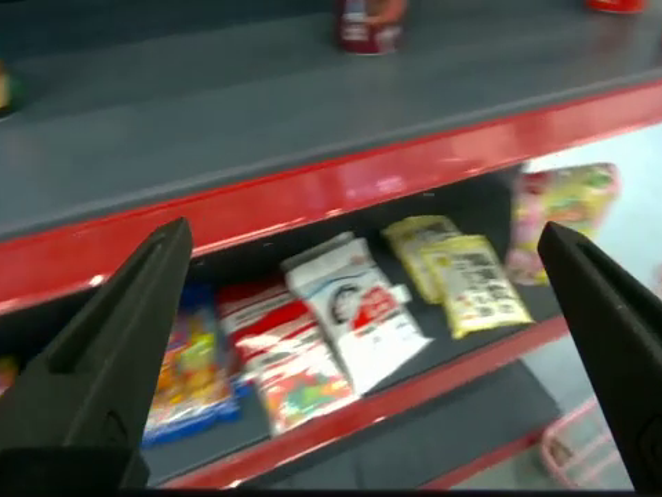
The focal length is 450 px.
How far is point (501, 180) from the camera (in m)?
0.870
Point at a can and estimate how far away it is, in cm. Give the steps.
Position in the image: (370, 18)
Endpoints: (337, 27), (402, 27)
Span in pixels = 402 - 337 = 65 px
Physical span: about 6.3 cm
Depth = focal length * physical span / span in pixels = 450 * 6.3 / 65 = 43.6 cm
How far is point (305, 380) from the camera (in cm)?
60.5
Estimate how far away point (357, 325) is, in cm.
64.6
